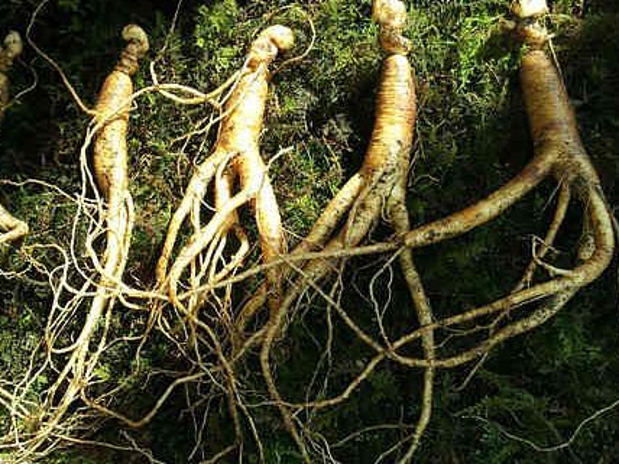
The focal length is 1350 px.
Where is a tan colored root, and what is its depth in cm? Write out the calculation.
Position in the image: (112, 221)
Edges: (39, 447), (135, 25)
Span in pixels = sqrt((135 - 39)**2 + (447 - 25)**2) = 433 px
True span ~ 27.0 cm
Distance from the camera = focal length * true span / span in pixels = 1350 * 27.0 / 433 = 84.2 cm
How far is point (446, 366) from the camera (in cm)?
76.1
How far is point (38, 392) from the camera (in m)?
0.839
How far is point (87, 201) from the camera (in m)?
0.850
